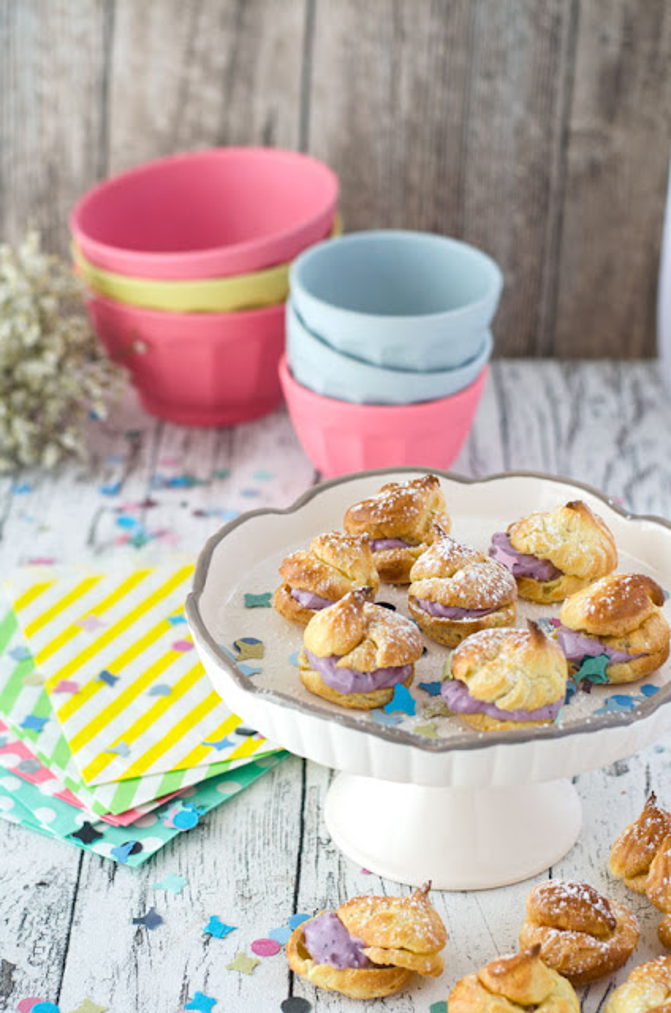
the cream puff near (369, 945) depth (from camera) (cm): 76.7
the pink bowl near (206, 214) vs the light blue bowl near (398, 298) bigger: pink bowl
object length the cream puff near (369, 945) (cm): 6.1
distance from the pink bowl near (206, 214) to the light blue bowl near (398, 298) (cm): 13.4
depth at the pink bowl near (206, 214) (cm): 112.0
